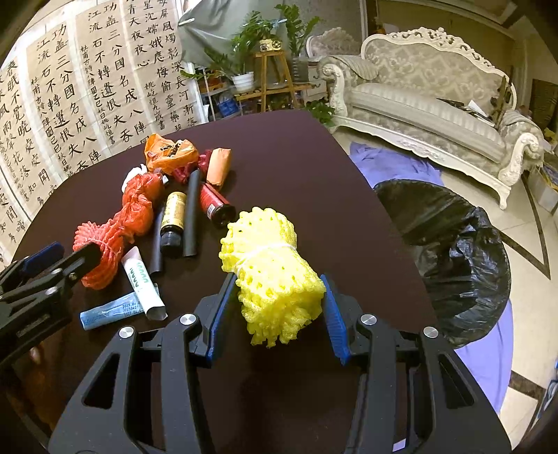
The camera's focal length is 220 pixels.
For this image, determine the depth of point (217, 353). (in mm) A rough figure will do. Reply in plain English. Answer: It's roughly 69 mm from the lens.
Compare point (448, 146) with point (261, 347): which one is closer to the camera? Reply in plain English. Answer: Point (261, 347), it seems.
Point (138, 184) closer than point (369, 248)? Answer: Nope.
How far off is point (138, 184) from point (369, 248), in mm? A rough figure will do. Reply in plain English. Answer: Around 229 mm, point to point.
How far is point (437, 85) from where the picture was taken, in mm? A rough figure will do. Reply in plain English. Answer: Point (437, 85) sits about 1189 mm away.
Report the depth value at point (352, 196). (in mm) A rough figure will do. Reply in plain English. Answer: Roughly 201 mm.
